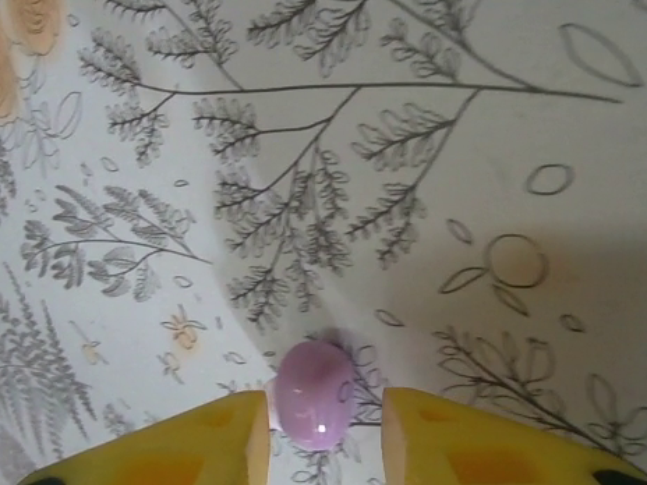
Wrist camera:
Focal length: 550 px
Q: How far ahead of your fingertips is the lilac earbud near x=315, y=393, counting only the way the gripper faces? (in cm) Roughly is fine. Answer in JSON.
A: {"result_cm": 1}
